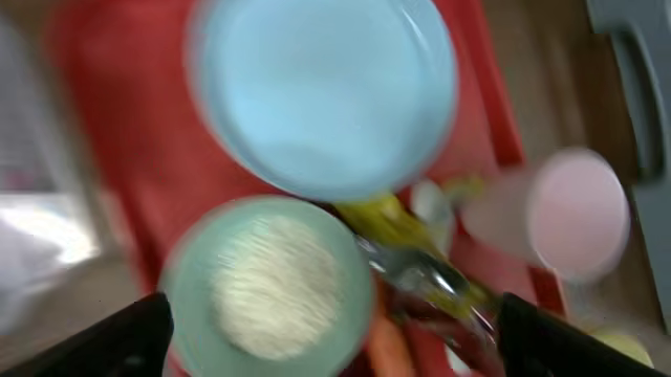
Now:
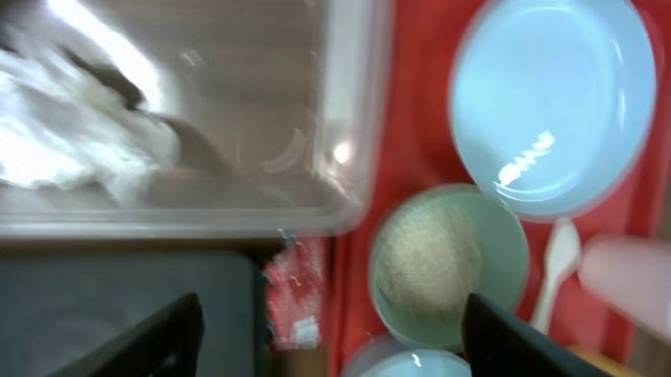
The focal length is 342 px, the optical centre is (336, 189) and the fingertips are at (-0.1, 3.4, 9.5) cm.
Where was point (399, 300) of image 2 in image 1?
[255, 348]
